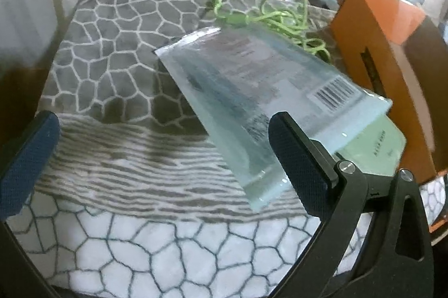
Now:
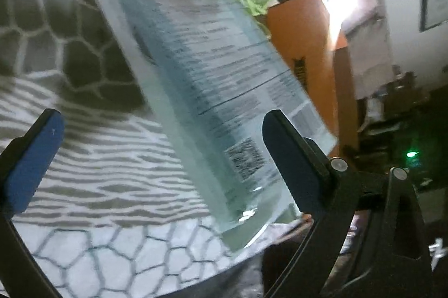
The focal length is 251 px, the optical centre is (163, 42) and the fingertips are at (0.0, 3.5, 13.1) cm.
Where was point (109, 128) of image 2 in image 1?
[190, 147]
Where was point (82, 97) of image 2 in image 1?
[168, 128]
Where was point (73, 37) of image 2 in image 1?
[157, 94]
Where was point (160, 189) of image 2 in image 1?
[239, 191]
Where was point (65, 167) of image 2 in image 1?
[157, 175]
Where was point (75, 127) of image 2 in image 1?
[164, 148]
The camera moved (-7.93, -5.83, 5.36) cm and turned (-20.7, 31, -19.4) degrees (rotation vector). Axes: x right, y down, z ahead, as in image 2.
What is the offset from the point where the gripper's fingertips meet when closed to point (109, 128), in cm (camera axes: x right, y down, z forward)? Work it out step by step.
In image 1: (190, 147)
Lens distortion: small
With the camera's turn undone = (190, 147) rotated by (20.7, -31, 19.4) degrees = (28, 35)
Shift in y = 35 - 128 = -93 px
Pixels from centre = 35 - 42 = -7 px
Depth = (focal length * move down - pixels from centre * move ahead) / shift = (251 * (-5.83) - (-7) * 5.36) / (-93) = (-1463.33 - (-37.52)) / (-93) = -1425.81 / (-93) = 15.3 cm
Right of the camera: about -3.5 cm
Down from the camera: about 5.6 cm
Offset = (right, down, depth) - fingertips = (-3.5, 5.6, 15.3) - (0.0, 3.5, 13.1) = (-3.5, 2.1, 2.2) cm
Would closing now pinch that exact spot? no
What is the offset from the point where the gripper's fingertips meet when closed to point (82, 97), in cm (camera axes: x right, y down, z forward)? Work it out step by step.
In image 1: (168, 128)
Lens distortion: small
With the camera's turn undone = (168, 128) rotated by (20.7, -31, 19.4) degrees = (6, 11)
Shift in y = 11 - 97 = -86 px
Pixels from centre = 11 - 42 = -31 px
Depth = (focal length * move down - pixels from centre * move ahead) / shift = (251 * (-5.83) - (-31) * 5.36) / (-86) = (-1463.33 - (-166.16)) / (-86) = -1297.17 / (-86) = 15.1 cm
Right of the camera: about -5.1 cm
Down from the camera: about 3.4 cm
Offset = (right, down, depth) - fingertips = (-5.1, 3.4, 15.1) - (0.0, 3.5, 13.1) = (-5.1, -0.1, 2.0) cm
Would closing now pinch that exact spot? no
